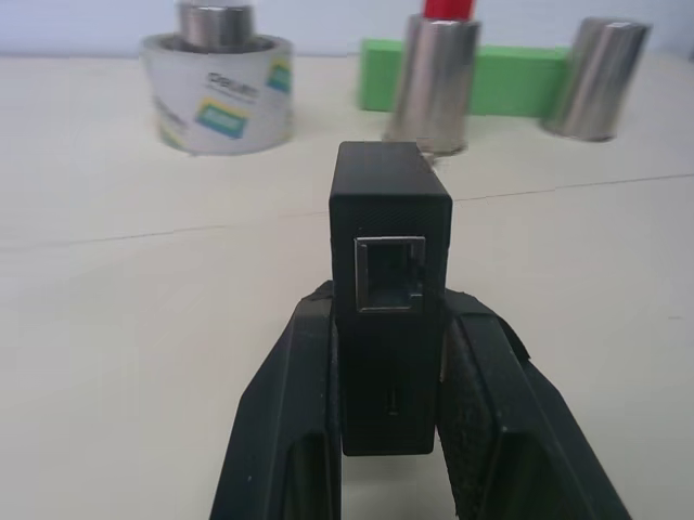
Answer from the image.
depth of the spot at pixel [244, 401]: 7 centimeters
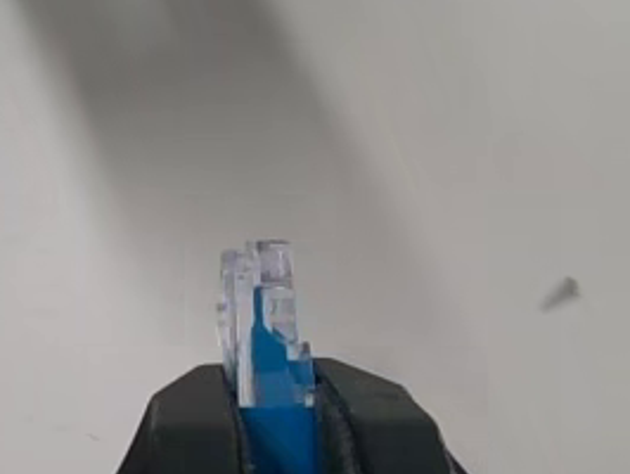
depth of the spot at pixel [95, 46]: 20 centimeters
